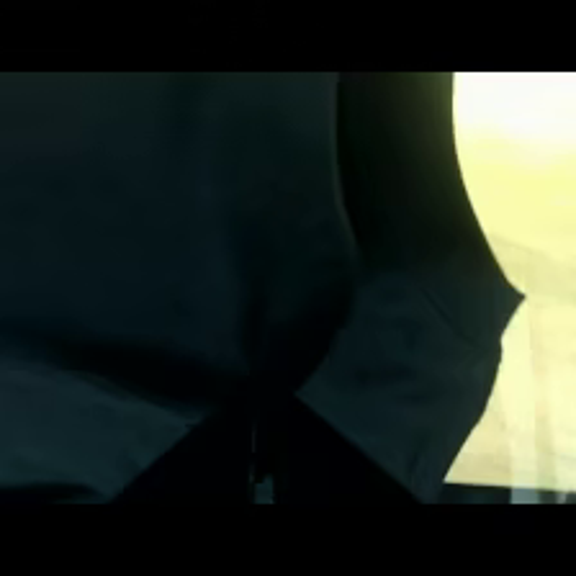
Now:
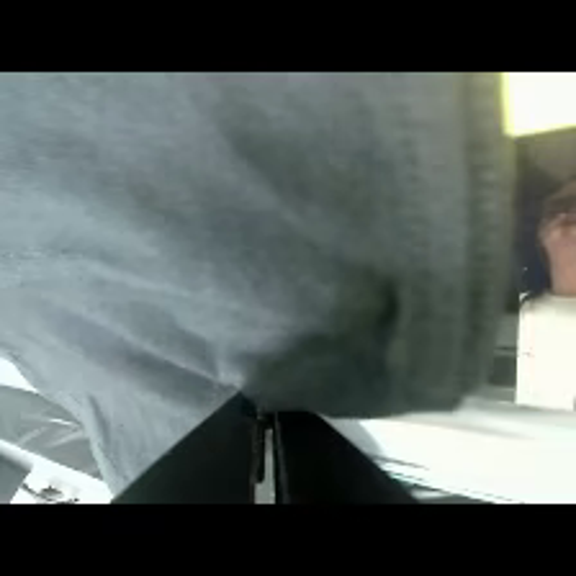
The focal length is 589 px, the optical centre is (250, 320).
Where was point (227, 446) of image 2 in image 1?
on the gripper
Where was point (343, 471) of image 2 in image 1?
on the gripper
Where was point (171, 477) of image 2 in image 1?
on the gripper
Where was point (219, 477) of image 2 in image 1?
on the gripper
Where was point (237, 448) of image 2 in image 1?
on the gripper
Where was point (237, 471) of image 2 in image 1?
on the gripper
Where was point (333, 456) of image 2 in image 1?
on the gripper
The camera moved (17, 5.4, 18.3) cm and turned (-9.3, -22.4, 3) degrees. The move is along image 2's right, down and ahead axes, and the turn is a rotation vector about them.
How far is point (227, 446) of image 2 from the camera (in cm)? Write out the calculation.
In image 1: it moves with the camera, so can't triangulate
Depth by eye ≈ 12.1 cm
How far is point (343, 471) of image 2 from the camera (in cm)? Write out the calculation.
In image 1: it moves with the camera, so can't triangulate
Depth by eye ≈ 11.0 cm
